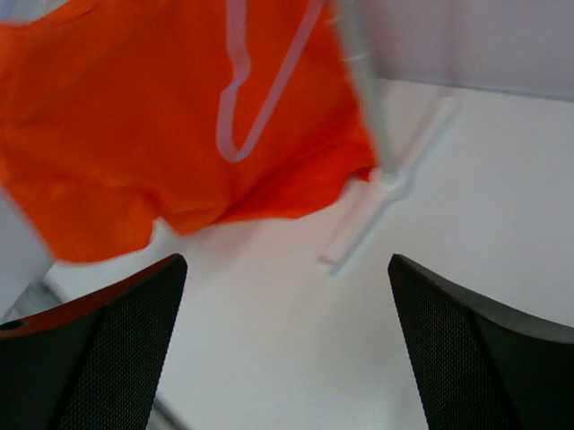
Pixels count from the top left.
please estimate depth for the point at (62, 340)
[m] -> 0.071 m
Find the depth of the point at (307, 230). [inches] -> 23.2 in
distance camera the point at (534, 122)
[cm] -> 54.8 cm
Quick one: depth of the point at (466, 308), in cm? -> 8.8 cm
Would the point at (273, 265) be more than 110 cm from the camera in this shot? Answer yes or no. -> no
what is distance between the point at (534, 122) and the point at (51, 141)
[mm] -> 655 mm
